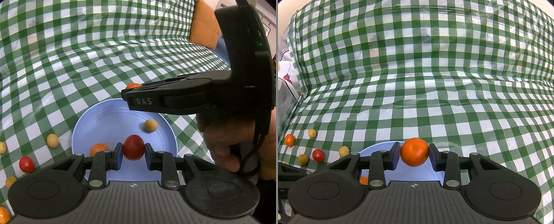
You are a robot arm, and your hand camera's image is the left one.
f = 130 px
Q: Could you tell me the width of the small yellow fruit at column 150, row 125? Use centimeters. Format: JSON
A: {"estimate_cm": 2.9}
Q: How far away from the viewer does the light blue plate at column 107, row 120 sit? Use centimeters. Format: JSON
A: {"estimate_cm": 26.0}
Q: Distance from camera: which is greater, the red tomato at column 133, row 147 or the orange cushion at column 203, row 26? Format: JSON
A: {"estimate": "orange cushion"}
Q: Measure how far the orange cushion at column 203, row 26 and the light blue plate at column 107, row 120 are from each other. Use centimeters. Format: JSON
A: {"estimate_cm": 109.7}
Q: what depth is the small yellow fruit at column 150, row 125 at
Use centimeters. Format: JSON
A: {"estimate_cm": 25.8}
